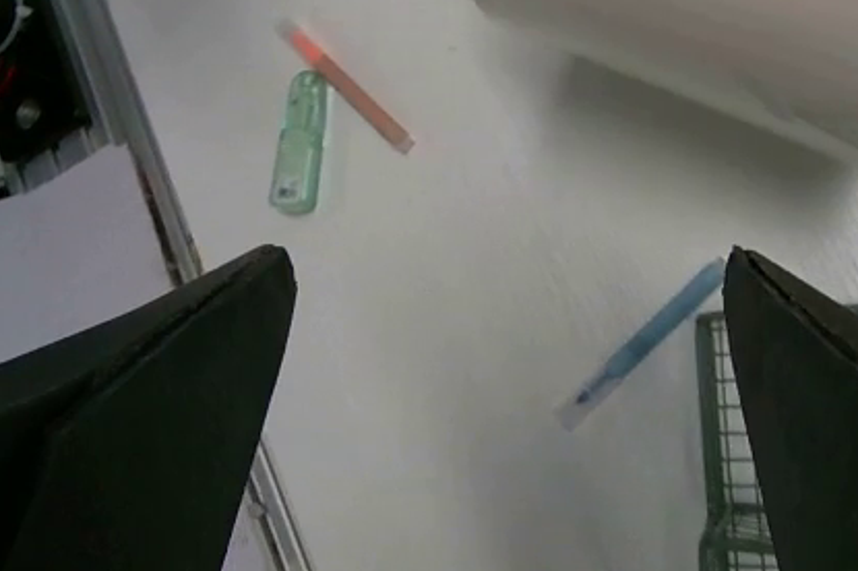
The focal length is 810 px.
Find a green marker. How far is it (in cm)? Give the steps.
Position in the image: (296, 178)
Endpoints: (290, 214), (313, 73)
Size in the image = √((313 − 290)² + (214 − 73)²) = 143 px
True size ≈ 8.6 cm
Depth = focal length × true size / size in the image = 810 × 8.6 / 143 = 48.7 cm
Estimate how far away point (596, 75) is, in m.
0.448
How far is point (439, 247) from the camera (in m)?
0.460
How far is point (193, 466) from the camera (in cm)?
10.6
